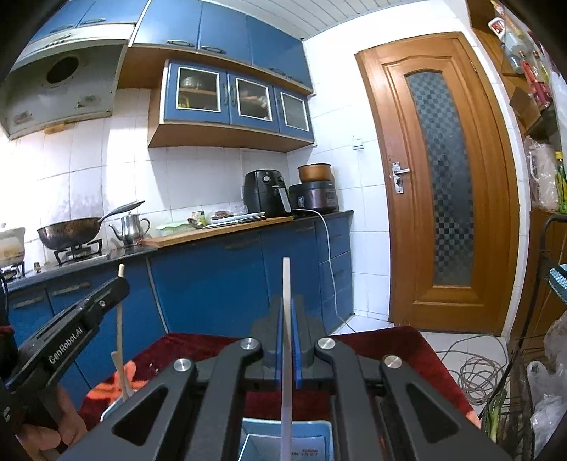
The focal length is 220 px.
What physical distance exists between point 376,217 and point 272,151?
92.8 centimetres

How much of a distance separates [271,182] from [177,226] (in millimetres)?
556

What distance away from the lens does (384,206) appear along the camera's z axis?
125.1cm

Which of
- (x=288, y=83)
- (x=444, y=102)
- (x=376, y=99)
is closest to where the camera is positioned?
(x=444, y=102)

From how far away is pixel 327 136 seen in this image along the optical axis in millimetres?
1413

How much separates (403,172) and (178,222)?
1.233 meters

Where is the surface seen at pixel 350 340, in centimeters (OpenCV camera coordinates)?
(12.3, 17.5, 36.6)

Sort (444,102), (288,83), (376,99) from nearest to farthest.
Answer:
(444,102) < (376,99) < (288,83)

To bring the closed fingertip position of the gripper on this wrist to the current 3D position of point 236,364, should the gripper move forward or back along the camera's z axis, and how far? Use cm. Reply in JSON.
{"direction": "back", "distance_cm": 6.2}

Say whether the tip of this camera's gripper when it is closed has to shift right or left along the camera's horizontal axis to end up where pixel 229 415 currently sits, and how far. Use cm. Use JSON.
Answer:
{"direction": "left", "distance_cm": 1.6}

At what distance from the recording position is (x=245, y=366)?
71 millimetres

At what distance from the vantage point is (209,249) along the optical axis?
73.9 cm

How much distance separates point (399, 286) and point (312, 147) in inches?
45.66

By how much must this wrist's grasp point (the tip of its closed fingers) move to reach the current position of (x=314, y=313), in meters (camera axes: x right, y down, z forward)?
(0.171, 0.351, 1.075)

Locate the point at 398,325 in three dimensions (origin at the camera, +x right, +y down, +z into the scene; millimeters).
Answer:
(761, 527, 1238)

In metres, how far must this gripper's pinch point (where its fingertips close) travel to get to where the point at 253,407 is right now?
0.217

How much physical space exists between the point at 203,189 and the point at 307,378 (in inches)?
51.73

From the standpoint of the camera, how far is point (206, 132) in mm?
983

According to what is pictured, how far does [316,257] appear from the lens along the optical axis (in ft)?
3.891

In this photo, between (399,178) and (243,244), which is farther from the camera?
(399,178)

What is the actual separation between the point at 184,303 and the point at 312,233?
2.404ft

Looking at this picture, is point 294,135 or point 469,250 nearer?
point 469,250

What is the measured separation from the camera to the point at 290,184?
1.738m

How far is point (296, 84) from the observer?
1.217 meters

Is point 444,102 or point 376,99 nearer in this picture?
point 444,102

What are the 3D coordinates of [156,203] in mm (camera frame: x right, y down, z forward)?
(-694, -233, 1022)

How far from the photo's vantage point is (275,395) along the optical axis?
0.842ft
